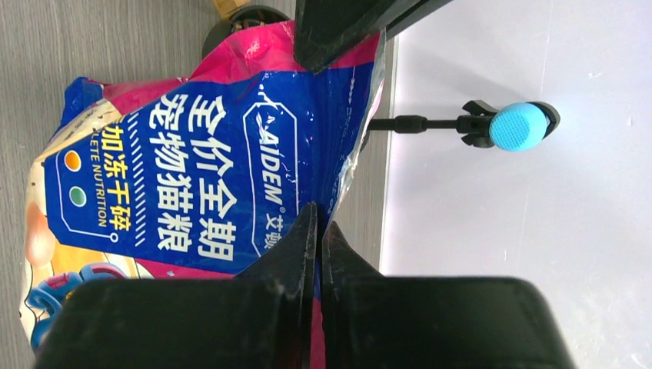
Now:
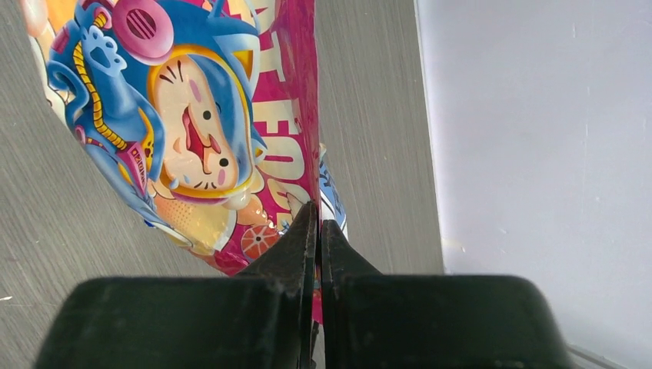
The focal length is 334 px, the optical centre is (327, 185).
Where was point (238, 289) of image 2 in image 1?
on the gripper
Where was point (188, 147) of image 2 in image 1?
out of view
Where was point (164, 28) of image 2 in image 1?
hidden
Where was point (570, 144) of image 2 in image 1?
hidden
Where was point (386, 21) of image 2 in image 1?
[358, 192]
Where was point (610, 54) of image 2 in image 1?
[530, 280]
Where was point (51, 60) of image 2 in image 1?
[46, 319]
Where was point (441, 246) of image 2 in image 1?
out of view
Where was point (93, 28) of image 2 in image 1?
hidden
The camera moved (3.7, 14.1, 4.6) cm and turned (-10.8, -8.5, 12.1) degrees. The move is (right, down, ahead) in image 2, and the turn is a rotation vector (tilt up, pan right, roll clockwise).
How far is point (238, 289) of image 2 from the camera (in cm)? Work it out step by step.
In image 1: it moves with the camera, so can't triangulate
Estimated depth ≈ 3.4 cm
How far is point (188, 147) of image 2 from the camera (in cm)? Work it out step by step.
In image 1: out of view, so can't triangulate
Estimated depth ≈ 18.5 cm
